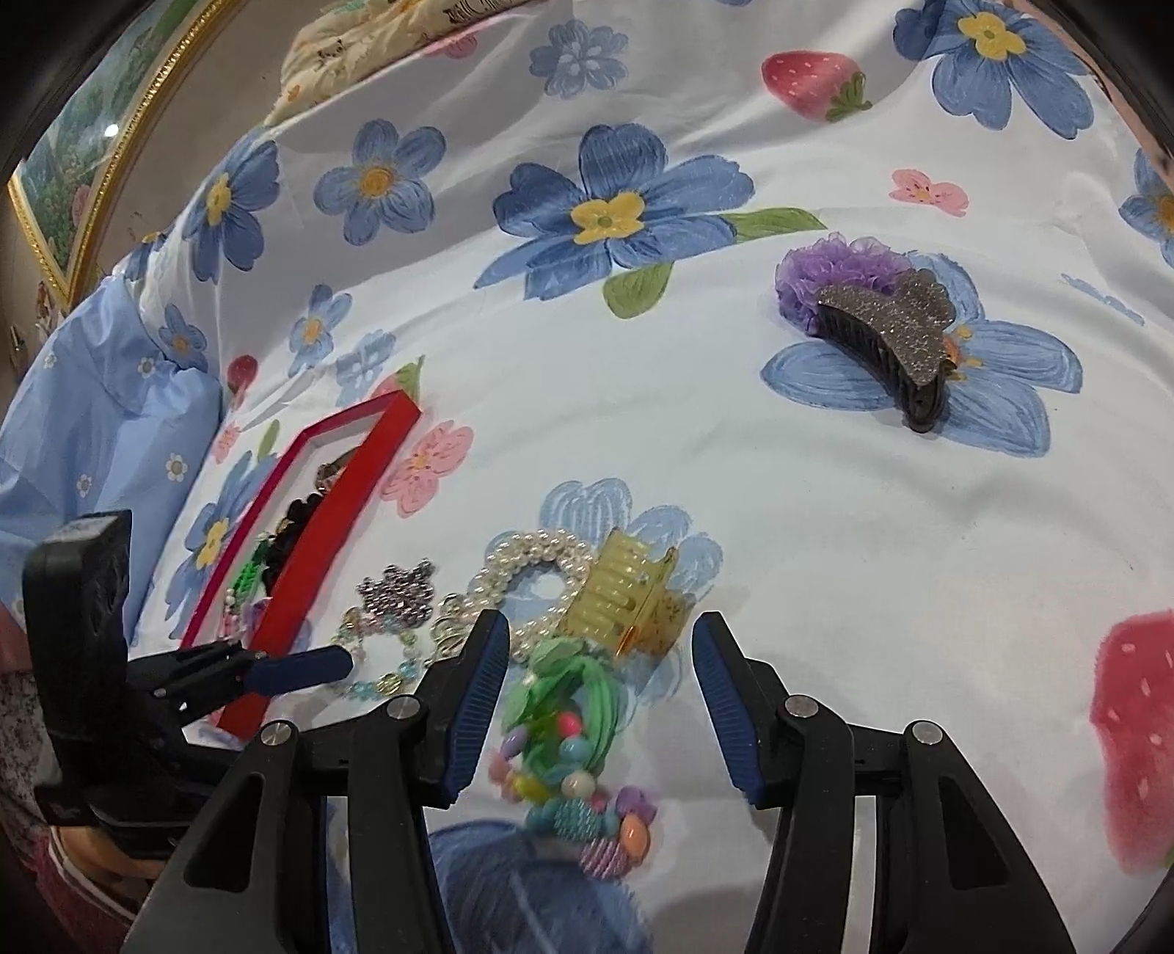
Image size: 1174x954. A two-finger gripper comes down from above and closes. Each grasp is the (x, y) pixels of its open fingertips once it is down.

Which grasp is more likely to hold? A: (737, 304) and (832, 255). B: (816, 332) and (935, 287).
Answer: B

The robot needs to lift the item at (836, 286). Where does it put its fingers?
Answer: [[825, 352], [958, 318]]

